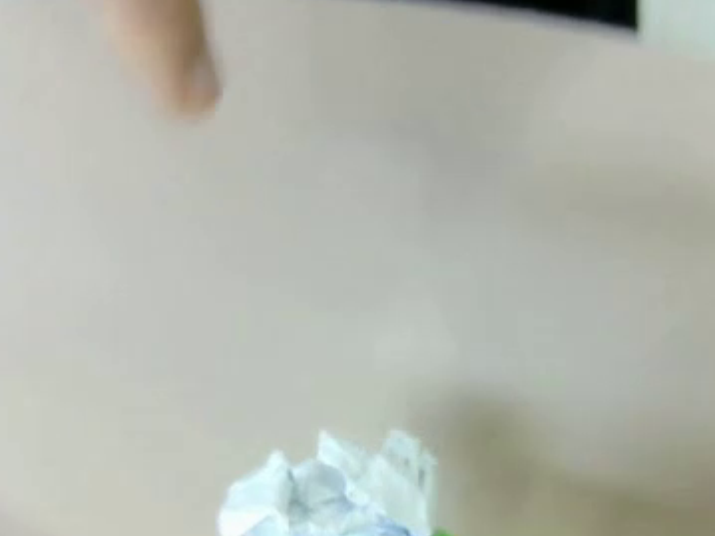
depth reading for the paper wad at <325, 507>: 5 inches.
